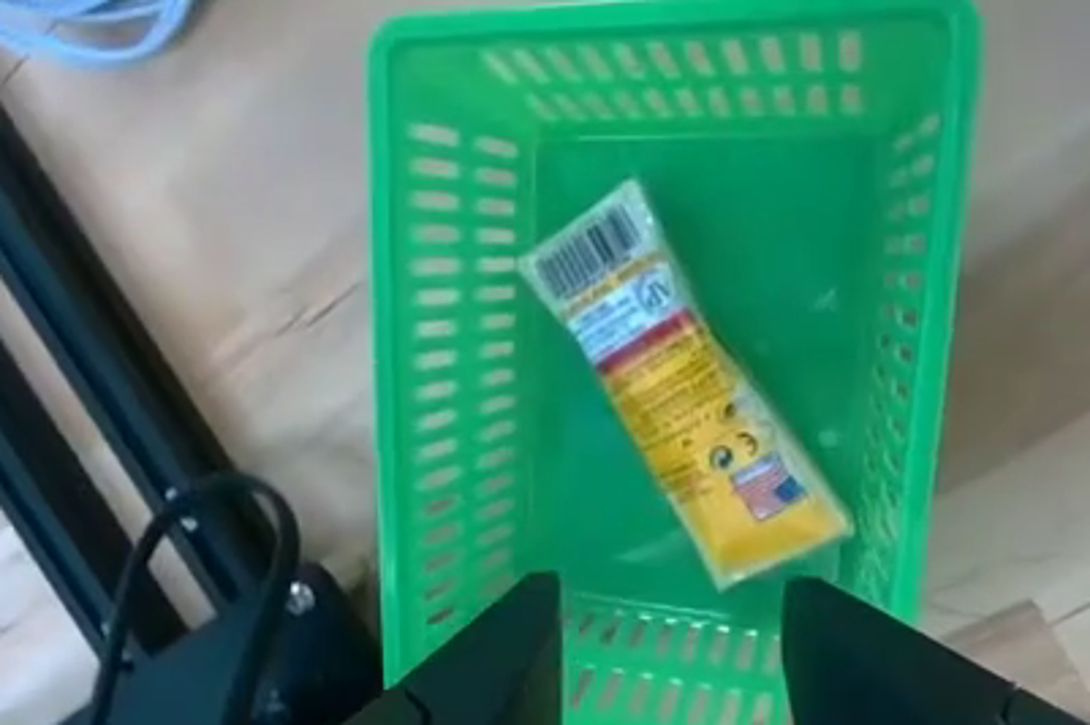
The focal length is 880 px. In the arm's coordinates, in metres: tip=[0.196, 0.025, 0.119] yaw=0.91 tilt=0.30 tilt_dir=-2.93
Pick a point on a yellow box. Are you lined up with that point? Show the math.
Yellow box: at (691, 419)
Spot straight below the gripper: (730, 485)
Error right in the picture ≈ -0.009 m
Error up in the picture ≈ 0.015 m
Picture right, in the arm's axes = (cos(yaw), sin(yaw)) = (cos(0.91), sin(0.91)) = (0.614, 0.790)
Picture up, in the arm's axes = (-sin(yaw), cos(yaw)) = (-0.790, 0.614)
Move = error right * picture right + error up * picture up = -0.009 * (0.614, 0.790) + 0.015 * (-0.790, 0.614) = (-0.017, 0.002) m
Goal = tip + move = (0.196, 0.025) + (-0.017, 0.002) = (0.179, 0.027) m
Length of the move = sqrt((-0.017)^2 + 0.002^2) = 0.017 m
Lined up (within 0.02 m)? 0.017 < 0.02, so yes
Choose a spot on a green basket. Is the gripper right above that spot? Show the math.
Green basket: at (422, 381)
Spot straight below the gripper: (730, 485)
Error right in the picture ≈ -0.067 m
Error up in the picture ≈ 0.025 m
Picture right, in the arm's axes = (cos(yaw), sin(yaw)) = (cos(0.91), sin(0.91)) = (0.614, 0.790)
Picture up, in the arm's axes = (-sin(yaw), cos(yaw)) = (-0.790, 0.614)
Move = error right * picture right + error up * picture up = -0.067 * (0.614, 0.790) + 0.025 * (-0.790, 0.614) = (-0.061, -0.038) m
Goal = tip + move = (0.196, 0.025) + (-0.061, -0.038) = (0.135, -0.013) m
Length of the move = sqrt((-0.061)^2 + (-0.038)^2) = 0.072 m
Lined up (within 0.02 m)? 0.072 >= 0.02, so no
